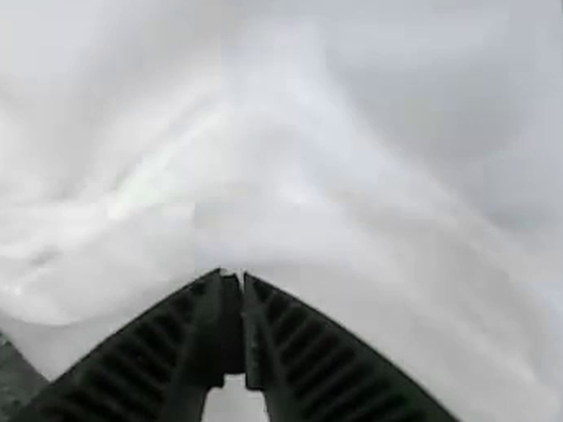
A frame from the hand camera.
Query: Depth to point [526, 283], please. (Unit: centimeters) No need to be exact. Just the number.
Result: 17
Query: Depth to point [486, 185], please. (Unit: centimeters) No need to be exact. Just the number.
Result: 16
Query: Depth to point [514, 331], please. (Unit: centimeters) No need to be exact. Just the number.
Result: 17
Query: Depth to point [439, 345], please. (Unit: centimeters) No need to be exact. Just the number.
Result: 17
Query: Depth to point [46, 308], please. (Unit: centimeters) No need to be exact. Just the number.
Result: 15
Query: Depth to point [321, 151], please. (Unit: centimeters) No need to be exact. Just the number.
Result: 15
